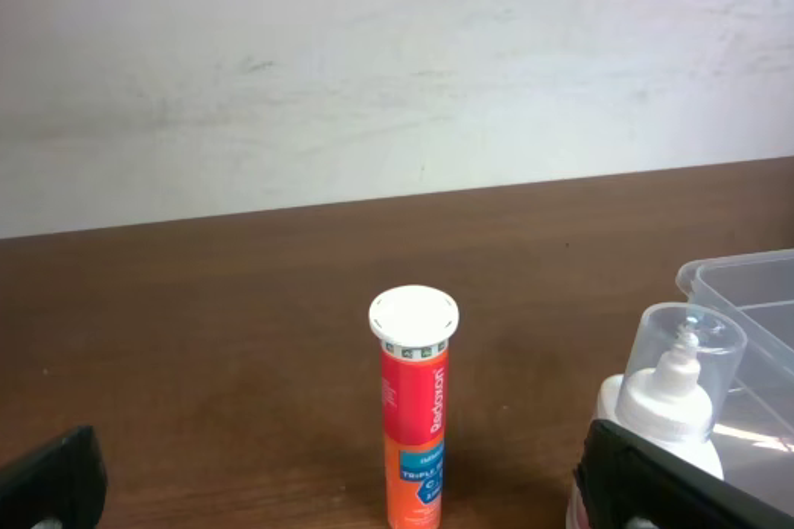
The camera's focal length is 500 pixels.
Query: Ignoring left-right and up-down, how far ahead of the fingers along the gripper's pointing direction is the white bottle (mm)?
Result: Looks like 81 millimetres.
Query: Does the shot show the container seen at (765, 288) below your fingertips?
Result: No.
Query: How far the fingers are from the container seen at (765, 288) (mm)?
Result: Close to 287 millimetres.
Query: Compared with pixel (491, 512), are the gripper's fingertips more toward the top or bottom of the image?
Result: The gripper's fingertips are closer to the top edge than pixel (491, 512).
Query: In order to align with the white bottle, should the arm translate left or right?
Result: From what I can see, right.
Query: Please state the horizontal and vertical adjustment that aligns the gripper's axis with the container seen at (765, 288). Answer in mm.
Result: You'd move 228 millimetres to the right and 51 millimetres down.
